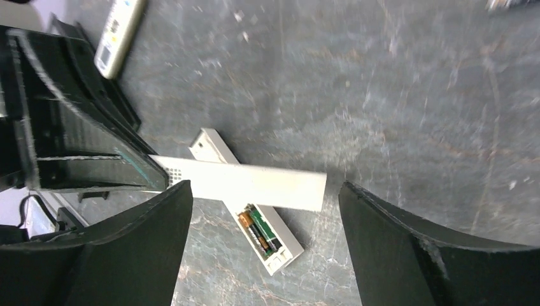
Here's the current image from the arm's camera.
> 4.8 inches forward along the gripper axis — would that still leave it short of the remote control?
Yes.
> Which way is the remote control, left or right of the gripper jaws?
Left.
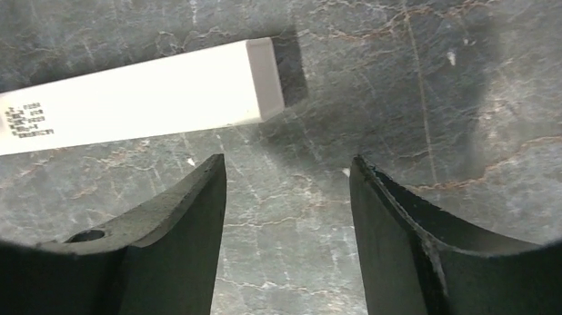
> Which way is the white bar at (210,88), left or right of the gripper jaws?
Left.
